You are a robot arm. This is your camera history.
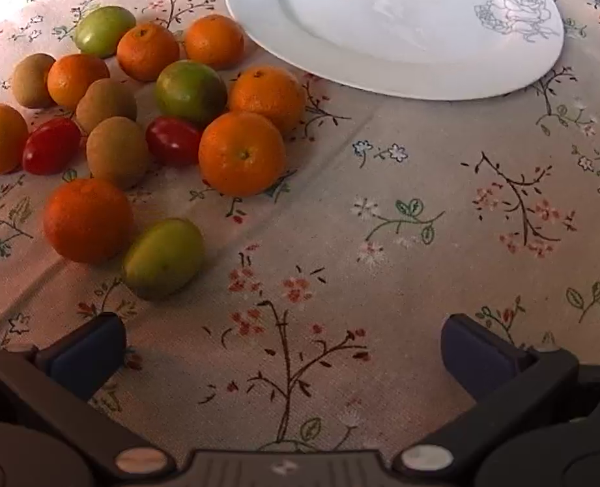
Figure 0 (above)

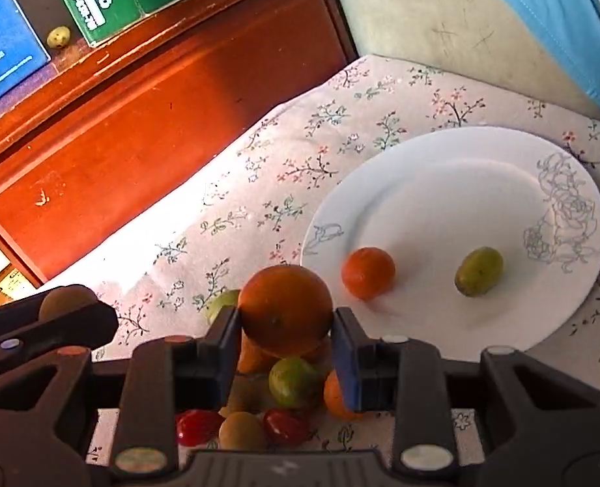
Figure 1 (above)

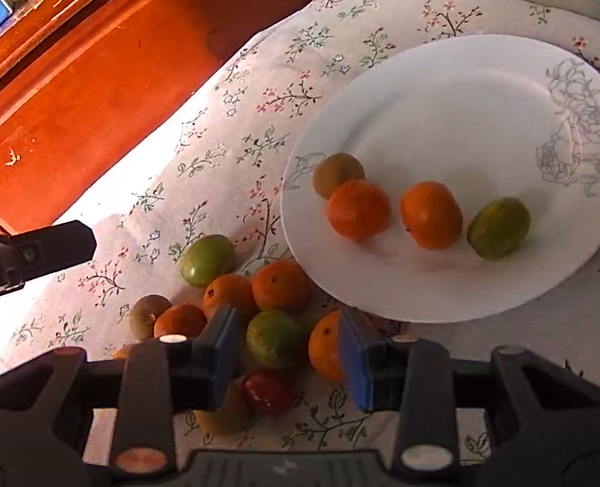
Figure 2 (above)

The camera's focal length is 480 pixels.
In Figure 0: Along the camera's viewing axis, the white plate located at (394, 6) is 26 cm out.
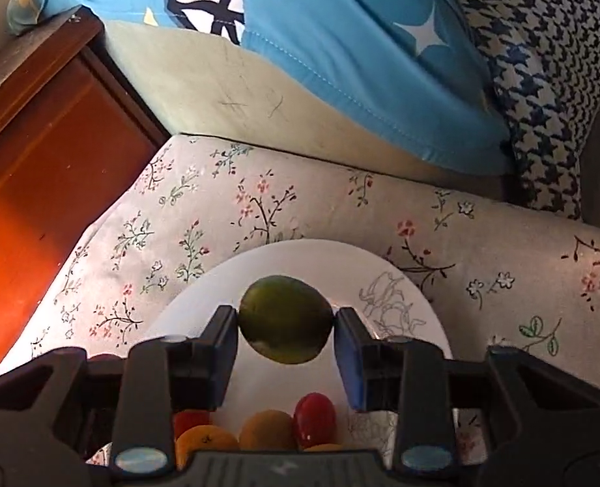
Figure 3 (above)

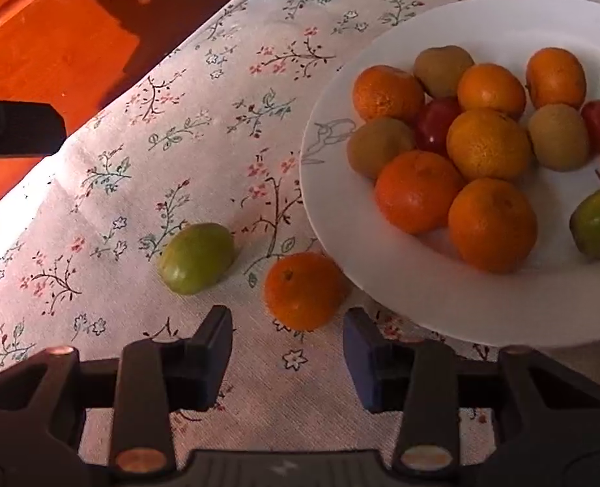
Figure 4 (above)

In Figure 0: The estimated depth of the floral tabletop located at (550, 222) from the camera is 19 cm.
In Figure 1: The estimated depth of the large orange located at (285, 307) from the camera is 14 cm.
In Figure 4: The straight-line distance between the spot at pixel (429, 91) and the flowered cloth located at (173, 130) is 17 cm.
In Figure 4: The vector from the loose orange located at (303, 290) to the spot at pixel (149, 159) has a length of 17 cm.
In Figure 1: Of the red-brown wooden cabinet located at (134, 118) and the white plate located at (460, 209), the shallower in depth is the white plate.
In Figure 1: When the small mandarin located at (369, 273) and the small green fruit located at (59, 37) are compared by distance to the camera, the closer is the small mandarin.
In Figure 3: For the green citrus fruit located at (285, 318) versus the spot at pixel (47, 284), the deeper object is the spot at pixel (47, 284).
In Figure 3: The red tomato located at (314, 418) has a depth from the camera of 21 cm.
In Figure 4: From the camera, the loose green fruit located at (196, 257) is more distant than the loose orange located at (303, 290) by 3 cm.
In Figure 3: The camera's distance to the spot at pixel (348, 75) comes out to 22 cm.
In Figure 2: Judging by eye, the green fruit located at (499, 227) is 20 cm from the camera.
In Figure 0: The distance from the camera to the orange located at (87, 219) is 16 cm.
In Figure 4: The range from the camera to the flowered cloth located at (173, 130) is 30 cm.
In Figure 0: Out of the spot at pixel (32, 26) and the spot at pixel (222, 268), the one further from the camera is the spot at pixel (32, 26).
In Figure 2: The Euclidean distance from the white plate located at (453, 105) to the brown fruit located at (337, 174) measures 9 cm.
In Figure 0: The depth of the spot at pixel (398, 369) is 15 cm.
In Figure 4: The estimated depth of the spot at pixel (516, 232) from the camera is 15 cm.
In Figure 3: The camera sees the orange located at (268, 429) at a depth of 21 cm.
